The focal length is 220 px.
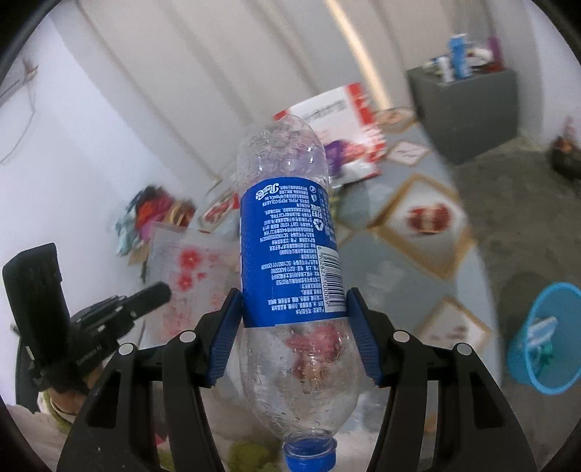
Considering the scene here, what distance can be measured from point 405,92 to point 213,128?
1.056 meters

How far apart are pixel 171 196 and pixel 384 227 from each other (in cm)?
140.5

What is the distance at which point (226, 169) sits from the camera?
2.178 ft

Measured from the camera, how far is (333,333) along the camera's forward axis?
0.087 metres

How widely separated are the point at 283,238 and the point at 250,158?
2.33 inches

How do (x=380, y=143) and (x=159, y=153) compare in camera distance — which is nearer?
(x=380, y=143)

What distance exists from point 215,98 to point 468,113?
123.4cm

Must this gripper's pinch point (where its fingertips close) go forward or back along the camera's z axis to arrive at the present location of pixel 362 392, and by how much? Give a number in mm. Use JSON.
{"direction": "forward", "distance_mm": 33}

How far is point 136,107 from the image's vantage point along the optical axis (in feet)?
2.844

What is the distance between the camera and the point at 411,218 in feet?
0.810

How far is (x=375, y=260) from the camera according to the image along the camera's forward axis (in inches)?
9.50

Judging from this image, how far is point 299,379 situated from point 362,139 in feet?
1.296

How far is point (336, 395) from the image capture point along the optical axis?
7.7cm

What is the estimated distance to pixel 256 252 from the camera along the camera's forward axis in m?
0.099

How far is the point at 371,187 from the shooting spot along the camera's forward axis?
31.1cm

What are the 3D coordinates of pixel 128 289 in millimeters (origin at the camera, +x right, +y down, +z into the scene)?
(-1193, 355, 1211)

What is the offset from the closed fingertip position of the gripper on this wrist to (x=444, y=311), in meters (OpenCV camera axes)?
(0.137, 0.031, 0.040)

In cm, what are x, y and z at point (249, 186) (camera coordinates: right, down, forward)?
(-2.6, -2.8, 11.5)

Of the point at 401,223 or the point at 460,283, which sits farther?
the point at 401,223

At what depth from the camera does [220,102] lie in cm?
100.4

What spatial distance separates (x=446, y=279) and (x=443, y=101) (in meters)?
0.824

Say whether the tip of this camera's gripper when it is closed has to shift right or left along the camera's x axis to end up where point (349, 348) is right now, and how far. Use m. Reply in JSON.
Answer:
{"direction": "right", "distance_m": 0.022}

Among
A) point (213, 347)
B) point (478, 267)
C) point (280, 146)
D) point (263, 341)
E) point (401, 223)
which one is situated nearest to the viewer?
point (213, 347)

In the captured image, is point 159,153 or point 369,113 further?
point 159,153

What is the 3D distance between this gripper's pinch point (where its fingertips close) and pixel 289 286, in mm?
43

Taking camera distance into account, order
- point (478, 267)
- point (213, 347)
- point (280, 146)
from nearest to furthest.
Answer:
point (213, 347)
point (280, 146)
point (478, 267)

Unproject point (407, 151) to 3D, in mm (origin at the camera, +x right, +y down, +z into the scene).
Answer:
(183, -146, 320)
